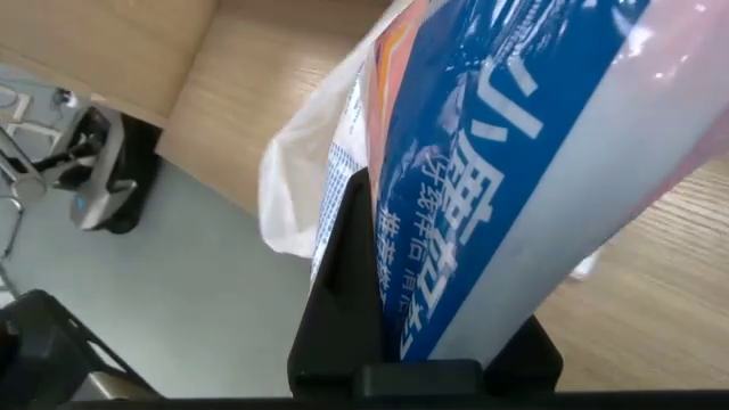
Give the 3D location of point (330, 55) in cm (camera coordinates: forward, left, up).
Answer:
(50.2, 4.5, 20.2)

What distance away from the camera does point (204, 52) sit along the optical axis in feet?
2.150

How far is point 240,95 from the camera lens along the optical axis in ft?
1.950

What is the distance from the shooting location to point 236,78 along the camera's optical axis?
0.604 m

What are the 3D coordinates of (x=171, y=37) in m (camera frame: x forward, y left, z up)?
(0.613, 0.320, 0.278)

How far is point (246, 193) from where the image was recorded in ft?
1.819

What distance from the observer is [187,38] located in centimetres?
63.3

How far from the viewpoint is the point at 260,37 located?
58.7cm

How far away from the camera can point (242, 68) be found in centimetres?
60.1

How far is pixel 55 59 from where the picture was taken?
51.7cm

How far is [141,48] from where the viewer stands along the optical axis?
589 mm
